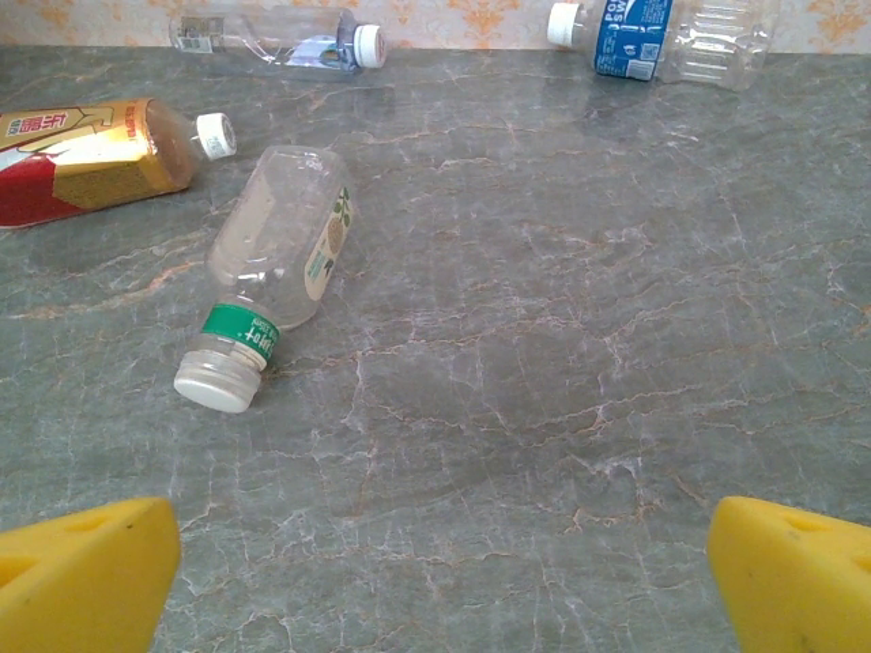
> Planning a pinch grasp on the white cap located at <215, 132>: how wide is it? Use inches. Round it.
About 1 inch
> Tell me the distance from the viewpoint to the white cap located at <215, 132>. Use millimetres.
About 369 millimetres
